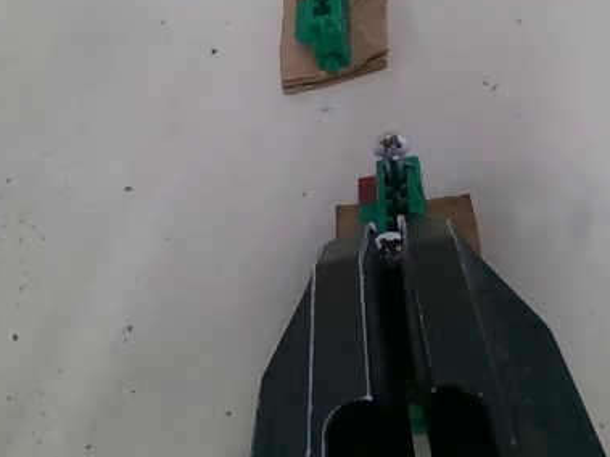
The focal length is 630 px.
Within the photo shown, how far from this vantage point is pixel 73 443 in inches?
4.56

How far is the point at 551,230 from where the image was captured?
114 mm

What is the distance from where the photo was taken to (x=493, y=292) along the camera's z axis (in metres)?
0.07

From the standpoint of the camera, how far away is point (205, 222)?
0.13 m

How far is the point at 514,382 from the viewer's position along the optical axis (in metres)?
0.06

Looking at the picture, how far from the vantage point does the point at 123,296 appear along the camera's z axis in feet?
0.42

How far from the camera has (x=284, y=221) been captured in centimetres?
12.7

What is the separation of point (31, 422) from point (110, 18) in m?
0.10

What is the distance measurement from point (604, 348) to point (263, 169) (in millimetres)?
74

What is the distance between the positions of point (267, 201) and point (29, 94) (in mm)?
72

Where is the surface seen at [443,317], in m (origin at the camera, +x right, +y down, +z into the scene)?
(0.016, 0.010, 0.070)

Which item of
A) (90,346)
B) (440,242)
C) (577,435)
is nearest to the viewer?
(577,435)

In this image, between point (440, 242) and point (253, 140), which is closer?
point (440, 242)

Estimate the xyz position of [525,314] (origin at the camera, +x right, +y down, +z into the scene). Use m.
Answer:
(0.026, 0.010, 0.072)

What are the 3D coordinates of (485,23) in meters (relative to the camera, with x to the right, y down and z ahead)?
(0.042, -0.048, 0.142)

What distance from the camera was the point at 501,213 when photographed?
0.12 metres

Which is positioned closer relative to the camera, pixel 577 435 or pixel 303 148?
pixel 577 435

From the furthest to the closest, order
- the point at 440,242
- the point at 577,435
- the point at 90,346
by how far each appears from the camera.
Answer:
1. the point at 90,346
2. the point at 440,242
3. the point at 577,435

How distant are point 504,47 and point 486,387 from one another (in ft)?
0.32

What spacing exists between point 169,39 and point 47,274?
0.212 feet

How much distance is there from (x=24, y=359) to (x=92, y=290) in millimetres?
18

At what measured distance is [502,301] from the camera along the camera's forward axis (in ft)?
0.24

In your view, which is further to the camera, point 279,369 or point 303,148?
point 303,148
